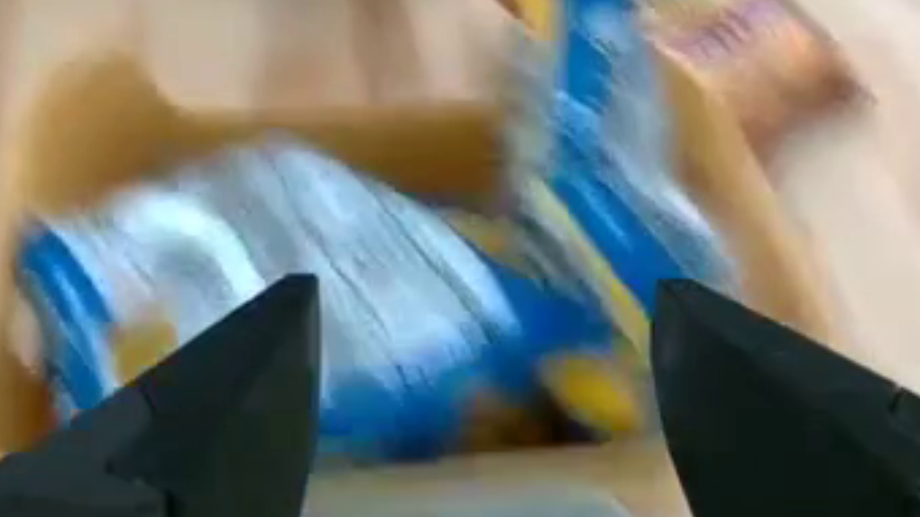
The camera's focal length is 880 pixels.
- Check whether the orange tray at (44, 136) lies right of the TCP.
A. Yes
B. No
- B
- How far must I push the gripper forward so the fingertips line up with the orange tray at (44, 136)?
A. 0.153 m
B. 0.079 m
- A
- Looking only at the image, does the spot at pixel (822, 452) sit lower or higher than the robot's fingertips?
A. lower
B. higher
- A
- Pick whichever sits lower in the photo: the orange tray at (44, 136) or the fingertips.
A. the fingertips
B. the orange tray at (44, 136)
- A
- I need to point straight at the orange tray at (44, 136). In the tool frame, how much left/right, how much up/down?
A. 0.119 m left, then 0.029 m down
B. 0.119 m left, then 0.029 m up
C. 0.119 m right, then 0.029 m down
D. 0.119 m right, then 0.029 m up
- A
